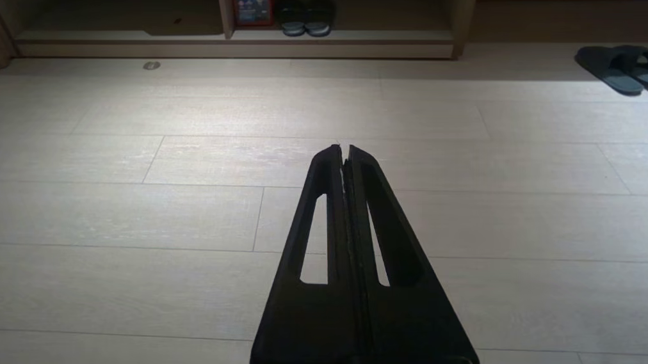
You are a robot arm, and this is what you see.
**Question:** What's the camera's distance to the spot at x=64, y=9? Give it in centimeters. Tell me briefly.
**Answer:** The range from the camera to the spot at x=64, y=9 is 162.7 centimeters.

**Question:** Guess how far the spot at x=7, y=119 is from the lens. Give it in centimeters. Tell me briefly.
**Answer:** The range from the camera to the spot at x=7, y=119 is 123.7 centimeters.

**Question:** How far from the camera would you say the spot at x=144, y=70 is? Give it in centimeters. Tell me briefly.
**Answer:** Relative to the camera, the spot at x=144, y=70 sits at a depth of 144.0 centimeters.

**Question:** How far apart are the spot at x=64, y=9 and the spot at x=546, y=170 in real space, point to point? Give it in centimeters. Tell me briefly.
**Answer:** Between the spot at x=64, y=9 and the spot at x=546, y=170, the distance is 183.8 centimeters.

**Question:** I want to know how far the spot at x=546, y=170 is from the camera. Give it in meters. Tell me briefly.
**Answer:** In camera coordinates, the spot at x=546, y=170 has a depth of 1.093 meters.

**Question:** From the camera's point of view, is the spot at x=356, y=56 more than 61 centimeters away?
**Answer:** Yes

